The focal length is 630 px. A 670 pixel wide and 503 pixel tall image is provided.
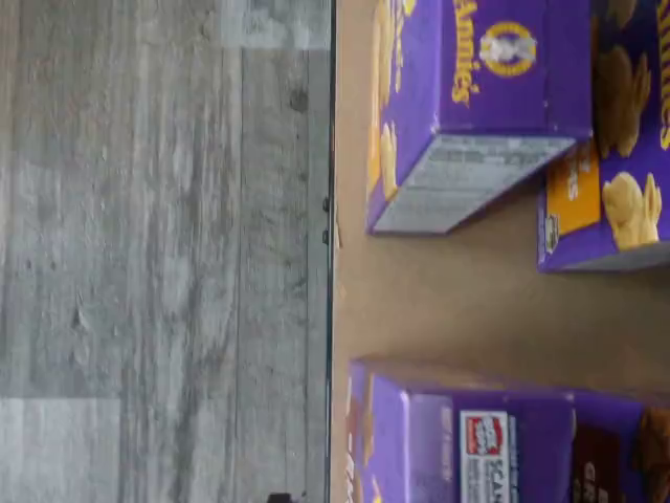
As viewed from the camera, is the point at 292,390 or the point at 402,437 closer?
the point at 402,437

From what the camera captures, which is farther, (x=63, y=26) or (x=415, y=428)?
(x=63, y=26)

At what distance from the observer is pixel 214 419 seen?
1.400 feet

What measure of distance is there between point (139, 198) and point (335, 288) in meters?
0.163

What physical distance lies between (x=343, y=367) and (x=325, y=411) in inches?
3.06

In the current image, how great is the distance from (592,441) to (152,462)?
0.902ft

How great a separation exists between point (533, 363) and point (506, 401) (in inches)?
8.36

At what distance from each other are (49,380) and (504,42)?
368 millimetres

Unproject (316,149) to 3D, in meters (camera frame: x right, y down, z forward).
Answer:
(-0.020, -0.082, 0.454)

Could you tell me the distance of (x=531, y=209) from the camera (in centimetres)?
38.0

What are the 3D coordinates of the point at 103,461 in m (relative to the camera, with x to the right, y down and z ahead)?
(-0.159, 0.131, 0.418)

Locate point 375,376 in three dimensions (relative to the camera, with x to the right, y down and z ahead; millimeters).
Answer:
(12, 43, 241)

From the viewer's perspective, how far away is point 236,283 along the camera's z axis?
1.438 ft

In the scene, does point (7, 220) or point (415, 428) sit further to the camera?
point (7, 220)

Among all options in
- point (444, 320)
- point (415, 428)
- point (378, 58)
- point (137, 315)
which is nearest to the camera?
point (415, 428)

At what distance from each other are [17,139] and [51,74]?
0.052 metres

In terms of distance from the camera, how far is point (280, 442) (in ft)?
1.404

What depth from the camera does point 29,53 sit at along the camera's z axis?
44.6 cm

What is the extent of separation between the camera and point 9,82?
1.453ft

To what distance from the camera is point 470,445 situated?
16.7cm

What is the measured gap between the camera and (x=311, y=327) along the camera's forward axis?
439 millimetres

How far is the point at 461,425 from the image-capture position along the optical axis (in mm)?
168

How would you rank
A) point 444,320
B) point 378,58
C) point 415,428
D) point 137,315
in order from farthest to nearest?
point 137,315
point 444,320
point 378,58
point 415,428
